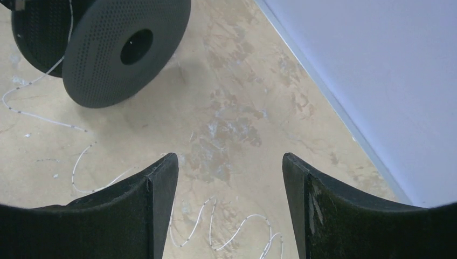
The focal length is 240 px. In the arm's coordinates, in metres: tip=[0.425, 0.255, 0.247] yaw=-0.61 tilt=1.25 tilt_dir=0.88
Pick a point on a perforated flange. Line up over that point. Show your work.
Perforated flange: at (110, 67)
Going straight down, the gripper lands at: (195, 192)
Gap right in the picture ≈ -0.120 m
Gap up in the picture ≈ 0.132 m
Picture right, in the arm's axes = (cos(yaw), sin(yaw)) = (cos(-0.61), sin(-0.61)) = (0.820, -0.573)
Picture up, in the arm's axes = (-sin(yaw), cos(yaw)) = (0.573, 0.820)
Move = gap right · picture right + gap up · picture up = -0.120 · (0.820, -0.573) + 0.132 · (0.573, 0.820) = (-0.023, 0.177) m
New position = tip + move = (0.425, 0.255) + (-0.023, 0.177) = (0.402, 0.432) m
Length of the move = √((-0.023)² + 0.177²) = 0.178 m
Already lined up (within 0.02 m)? 0.178 ≥ 0.02, so no
